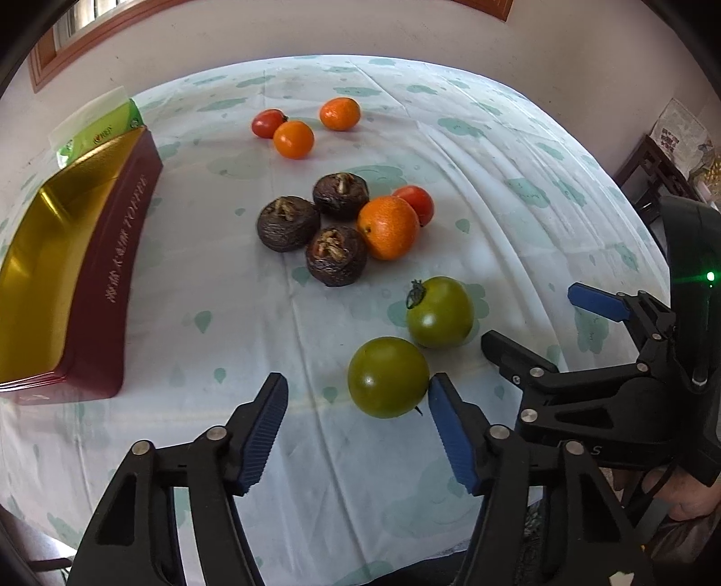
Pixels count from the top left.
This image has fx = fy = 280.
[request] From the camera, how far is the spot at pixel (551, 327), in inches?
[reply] 6.5 in
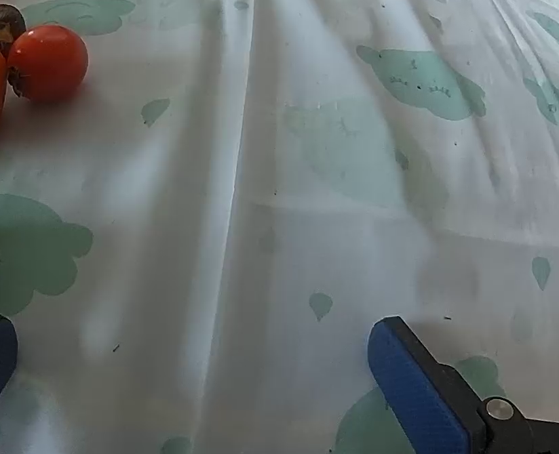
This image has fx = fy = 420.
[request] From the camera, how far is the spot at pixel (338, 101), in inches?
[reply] 6.4 in
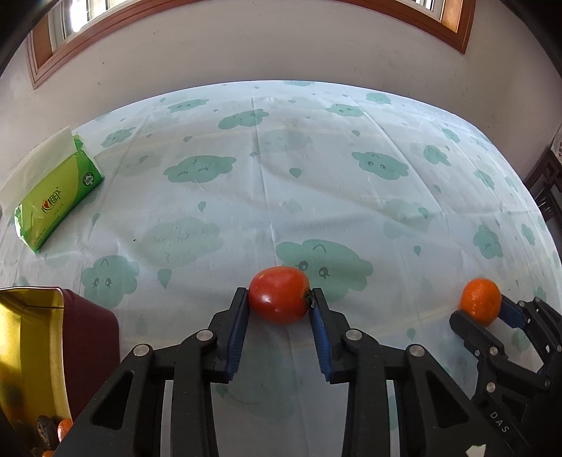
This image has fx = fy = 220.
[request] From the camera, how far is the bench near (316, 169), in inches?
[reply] 7.5 in
